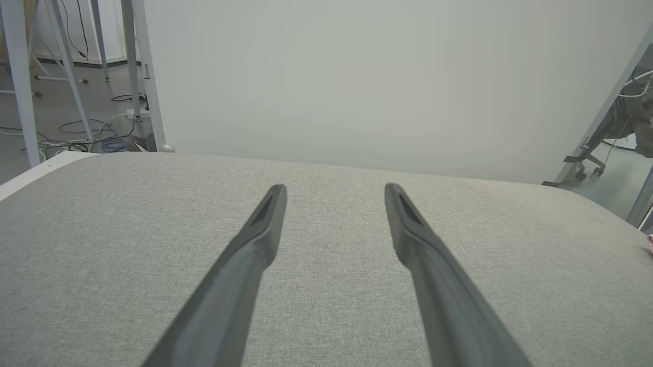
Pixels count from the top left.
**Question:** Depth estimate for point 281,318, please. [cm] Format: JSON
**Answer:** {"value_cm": 20.9}

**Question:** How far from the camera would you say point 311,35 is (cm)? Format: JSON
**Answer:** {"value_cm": 56.6}

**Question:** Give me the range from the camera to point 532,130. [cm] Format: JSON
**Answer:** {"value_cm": 68.0}

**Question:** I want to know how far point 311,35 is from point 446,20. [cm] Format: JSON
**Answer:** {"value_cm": 30.4}

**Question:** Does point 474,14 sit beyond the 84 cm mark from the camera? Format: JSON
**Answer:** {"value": false}

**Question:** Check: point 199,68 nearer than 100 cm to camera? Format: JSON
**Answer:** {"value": true}

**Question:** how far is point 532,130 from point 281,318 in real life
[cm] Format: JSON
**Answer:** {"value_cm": 81.3}

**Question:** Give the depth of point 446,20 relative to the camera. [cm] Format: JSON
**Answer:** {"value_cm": 54.6}

